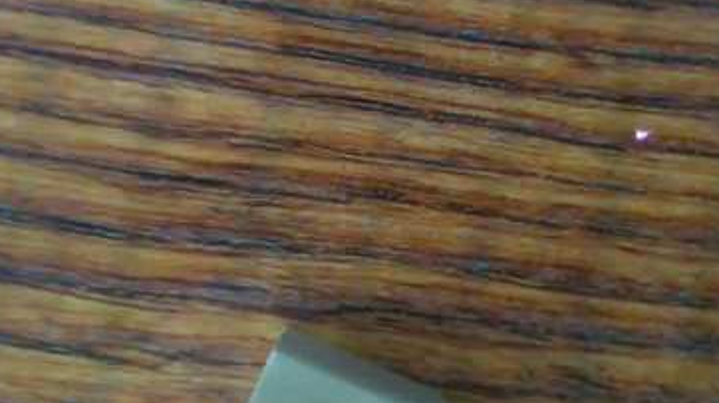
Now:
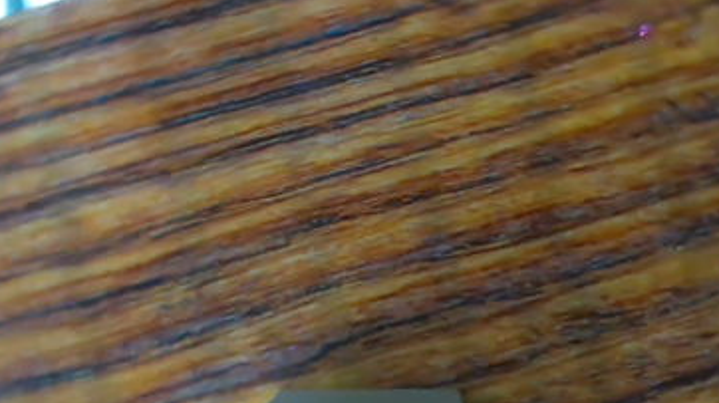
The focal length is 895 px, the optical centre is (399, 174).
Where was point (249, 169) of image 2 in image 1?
[342, 121]
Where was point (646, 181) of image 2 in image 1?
[679, 284]
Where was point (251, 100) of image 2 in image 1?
[370, 61]
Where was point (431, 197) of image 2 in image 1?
[491, 217]
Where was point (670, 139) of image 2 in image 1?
[714, 257]
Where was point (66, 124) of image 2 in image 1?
[197, 8]
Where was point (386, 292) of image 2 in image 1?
[415, 281]
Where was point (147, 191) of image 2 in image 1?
[244, 101]
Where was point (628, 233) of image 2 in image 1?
[644, 321]
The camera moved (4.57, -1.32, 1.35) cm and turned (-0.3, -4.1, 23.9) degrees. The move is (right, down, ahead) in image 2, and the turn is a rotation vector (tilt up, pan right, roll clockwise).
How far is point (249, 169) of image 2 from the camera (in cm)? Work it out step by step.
Match in image 1: (342, 121)
Lens distortion: small
With the camera's turn undone = (342, 121) rotated by (0.3, 4.1, -23.9) degrees = (387, 131)
Shift in x = 387 - 249 = 138 px
Pixels from centre = 387 - 399 = -12 px
Depth = (focal length * move right - pixels from centre * move ahead) / shift = (895 * 4.57 - (-12) * 1.35) / 138 = (4090.15 - (-16.2)) / 138 = 4106.35 / 138 = 29.8 cm
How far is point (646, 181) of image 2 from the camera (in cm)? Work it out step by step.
Match in image 1: (679, 284)
Lens distortion: small
With the camera's turn undone = (679, 284) rotated by (0.3, 4.1, -23.9) degrees = (770, 143)
Shift in x = 770 - 646 = 124 px
Pixels from centre = 770 - 399 = 371 px
Depth = (focal length * move right - pixels from centre * move ahead) / shift = (895 * 4.57 - 371 * 1.35) / 124 = (4090.15 - 500.85) / 124 = 3589.3 / 124 = 28.9 cm
